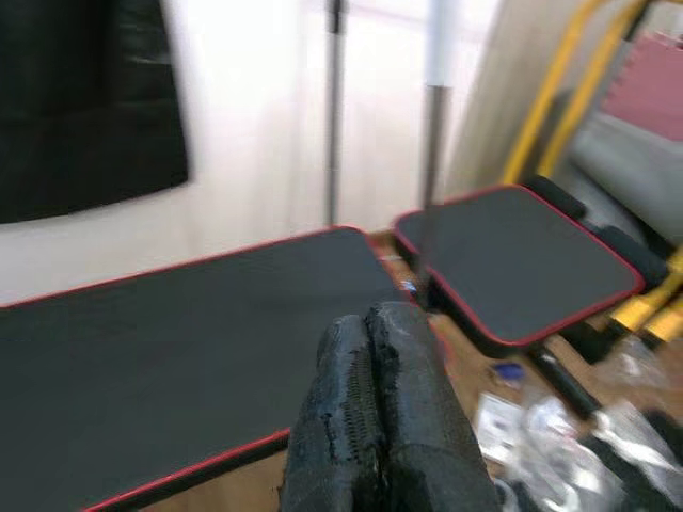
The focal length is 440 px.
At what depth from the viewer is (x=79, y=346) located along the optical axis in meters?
0.479

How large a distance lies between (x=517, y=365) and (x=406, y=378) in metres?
1.088

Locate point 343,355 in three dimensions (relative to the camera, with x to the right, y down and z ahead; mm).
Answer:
(-1, 18, 79)

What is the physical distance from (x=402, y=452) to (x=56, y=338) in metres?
0.541

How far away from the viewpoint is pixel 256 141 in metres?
0.910

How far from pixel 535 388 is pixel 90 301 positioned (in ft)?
3.078

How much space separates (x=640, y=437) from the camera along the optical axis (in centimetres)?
93.8

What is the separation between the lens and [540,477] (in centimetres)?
85.8

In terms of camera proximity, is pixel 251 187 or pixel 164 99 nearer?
pixel 164 99

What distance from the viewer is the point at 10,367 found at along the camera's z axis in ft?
1.490

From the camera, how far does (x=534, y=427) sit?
922mm

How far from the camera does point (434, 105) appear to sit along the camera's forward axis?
1.376 feet

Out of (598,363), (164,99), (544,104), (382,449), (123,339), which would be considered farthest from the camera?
(544,104)

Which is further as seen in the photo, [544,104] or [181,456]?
[544,104]

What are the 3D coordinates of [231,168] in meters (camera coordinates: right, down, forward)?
(-0.247, -0.187, 0.923)

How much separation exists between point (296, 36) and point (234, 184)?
1.084ft

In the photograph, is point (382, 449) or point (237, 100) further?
point (237, 100)

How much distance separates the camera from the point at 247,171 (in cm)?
94.9

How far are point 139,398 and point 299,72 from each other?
663 millimetres

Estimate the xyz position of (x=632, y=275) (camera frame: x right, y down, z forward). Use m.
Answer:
(0.429, 0.030, 0.648)

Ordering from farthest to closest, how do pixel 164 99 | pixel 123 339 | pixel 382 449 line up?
pixel 164 99 > pixel 123 339 > pixel 382 449

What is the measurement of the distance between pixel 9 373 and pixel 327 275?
0.367 meters

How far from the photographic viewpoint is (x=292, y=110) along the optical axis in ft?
2.953
